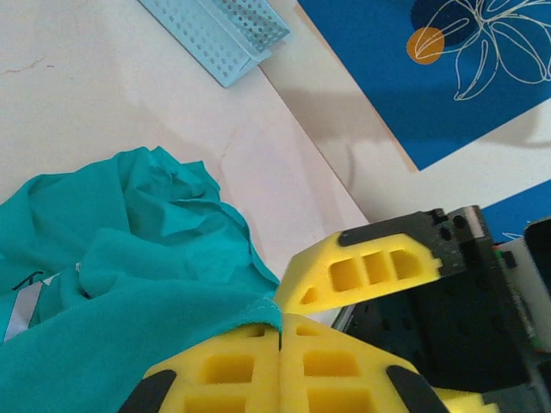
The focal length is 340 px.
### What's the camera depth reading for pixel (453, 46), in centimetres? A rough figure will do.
57

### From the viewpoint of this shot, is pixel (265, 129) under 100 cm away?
Yes

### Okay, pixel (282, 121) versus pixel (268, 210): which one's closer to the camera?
pixel (268, 210)

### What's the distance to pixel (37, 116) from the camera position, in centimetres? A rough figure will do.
35

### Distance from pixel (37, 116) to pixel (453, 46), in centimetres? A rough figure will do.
62

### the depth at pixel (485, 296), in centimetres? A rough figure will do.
13

